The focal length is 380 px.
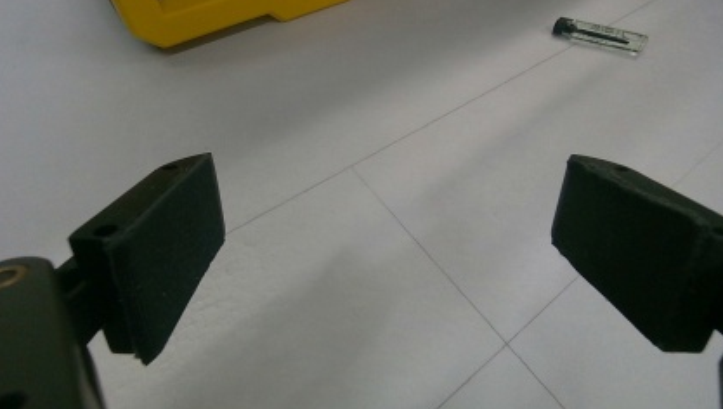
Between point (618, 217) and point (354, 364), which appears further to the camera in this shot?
point (354, 364)

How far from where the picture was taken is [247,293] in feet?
0.43

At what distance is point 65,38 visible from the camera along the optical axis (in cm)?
19.9

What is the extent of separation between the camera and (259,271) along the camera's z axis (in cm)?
13.7

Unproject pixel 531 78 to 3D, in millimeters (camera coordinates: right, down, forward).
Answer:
(94, -70, 207)

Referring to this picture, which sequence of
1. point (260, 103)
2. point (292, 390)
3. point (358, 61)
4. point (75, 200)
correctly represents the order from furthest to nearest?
point (358, 61) → point (260, 103) → point (75, 200) → point (292, 390)

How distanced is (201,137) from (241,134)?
0.02 metres

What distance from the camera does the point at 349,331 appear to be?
0.13 meters

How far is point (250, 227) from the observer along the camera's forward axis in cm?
14.7

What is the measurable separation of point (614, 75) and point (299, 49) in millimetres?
181

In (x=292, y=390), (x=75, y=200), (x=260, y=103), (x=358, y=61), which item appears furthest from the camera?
(x=358, y=61)

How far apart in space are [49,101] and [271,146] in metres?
0.11

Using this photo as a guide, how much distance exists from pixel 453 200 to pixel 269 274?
8.1 centimetres

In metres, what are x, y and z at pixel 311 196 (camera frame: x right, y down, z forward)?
(-0.021, -0.003, 0.156)

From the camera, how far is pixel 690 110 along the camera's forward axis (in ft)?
0.66

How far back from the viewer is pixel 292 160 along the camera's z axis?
166mm

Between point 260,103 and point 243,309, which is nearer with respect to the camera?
point 243,309

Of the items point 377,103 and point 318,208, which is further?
point 377,103

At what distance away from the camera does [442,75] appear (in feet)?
0.67

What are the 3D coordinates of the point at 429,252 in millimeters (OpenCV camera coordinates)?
(26, 19, 146)

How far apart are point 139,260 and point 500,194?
14.1 centimetres

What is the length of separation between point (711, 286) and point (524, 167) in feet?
0.39

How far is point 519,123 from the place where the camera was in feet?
0.61
